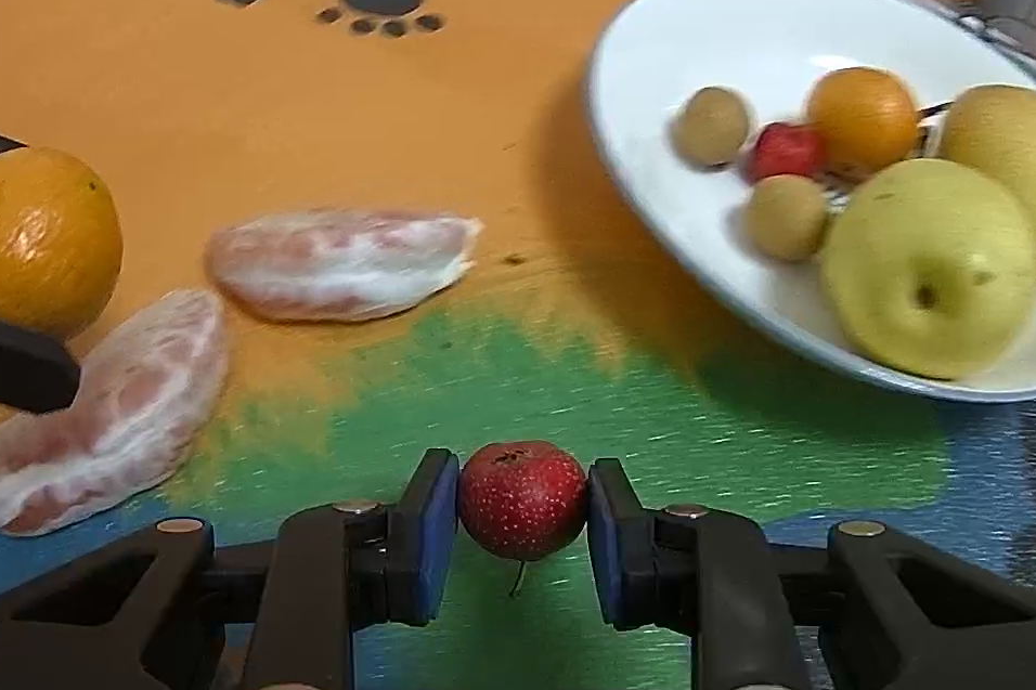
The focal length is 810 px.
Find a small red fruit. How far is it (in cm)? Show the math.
Location: (519, 494)
Edges: (522, 442), (522, 561)
Apparent size = 561 - 442 = 119 px
Physical size ≈ 2.1 cm
Depth = focal length * physical size / apparent size = 810 * 2.1 / 119 = 14.3 cm
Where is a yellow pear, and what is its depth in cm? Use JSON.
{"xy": [1020, 138], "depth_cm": 21.5}
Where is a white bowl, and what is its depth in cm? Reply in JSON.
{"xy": [761, 35], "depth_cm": 29.9}
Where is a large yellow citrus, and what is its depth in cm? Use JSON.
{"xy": [31, 225], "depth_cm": 12.2}
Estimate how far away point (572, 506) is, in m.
0.132
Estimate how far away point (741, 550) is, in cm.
8.7
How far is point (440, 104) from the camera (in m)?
0.289
